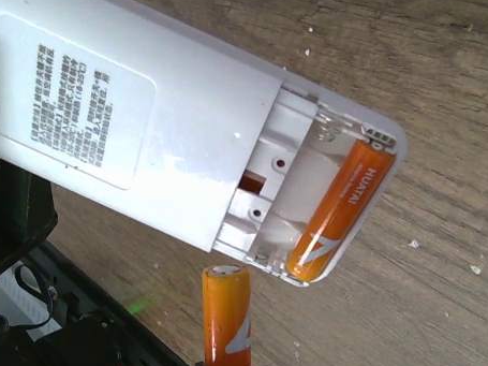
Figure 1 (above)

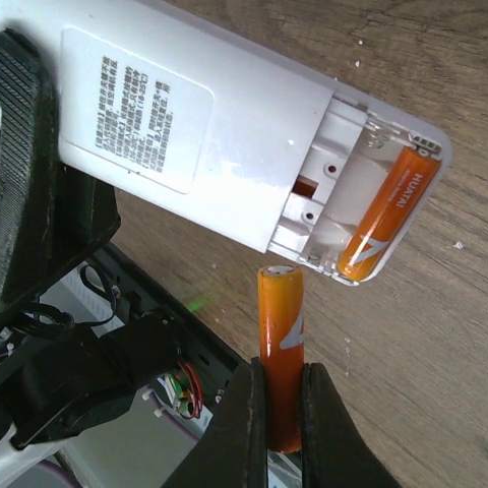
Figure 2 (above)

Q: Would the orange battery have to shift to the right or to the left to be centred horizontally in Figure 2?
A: left
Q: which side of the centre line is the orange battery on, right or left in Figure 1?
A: right
